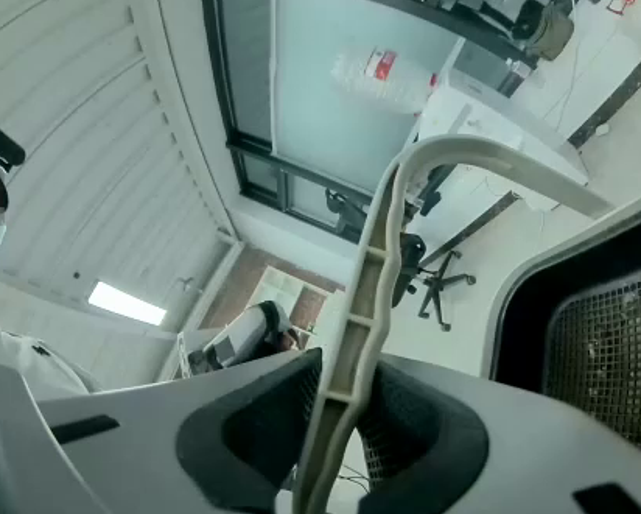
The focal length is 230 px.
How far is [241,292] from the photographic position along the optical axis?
3.57m

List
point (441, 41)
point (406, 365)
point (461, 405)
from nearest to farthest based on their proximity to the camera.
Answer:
point (461, 405), point (406, 365), point (441, 41)

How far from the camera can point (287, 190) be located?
9.058 ft

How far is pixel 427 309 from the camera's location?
1.91m

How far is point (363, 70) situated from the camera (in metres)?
0.80

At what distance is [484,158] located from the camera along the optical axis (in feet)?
0.35

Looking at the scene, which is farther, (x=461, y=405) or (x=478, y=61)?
(x=478, y=61)

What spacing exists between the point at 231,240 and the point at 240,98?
7.451ft

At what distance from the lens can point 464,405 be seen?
2.50 inches

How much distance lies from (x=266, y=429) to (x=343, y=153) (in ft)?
7.13

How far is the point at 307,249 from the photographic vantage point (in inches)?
128.14

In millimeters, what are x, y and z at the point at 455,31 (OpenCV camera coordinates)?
(682, -1164, 795)

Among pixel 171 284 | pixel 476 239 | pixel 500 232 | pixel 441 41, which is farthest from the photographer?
pixel 171 284

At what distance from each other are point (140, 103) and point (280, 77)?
1163 millimetres

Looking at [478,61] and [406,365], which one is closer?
[406,365]

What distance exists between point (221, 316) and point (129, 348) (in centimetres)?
134.2

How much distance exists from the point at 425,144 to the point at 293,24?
1.81 m

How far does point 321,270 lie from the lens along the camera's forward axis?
3.62m

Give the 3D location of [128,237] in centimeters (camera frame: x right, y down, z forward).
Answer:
(-182.1, -15.5, 190.9)

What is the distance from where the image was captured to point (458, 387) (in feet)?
0.24

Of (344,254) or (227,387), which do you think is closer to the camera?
(227,387)

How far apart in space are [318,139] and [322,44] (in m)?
0.83

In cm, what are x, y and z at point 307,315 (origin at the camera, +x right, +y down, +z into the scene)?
(-20.7, 89.7, 358.2)
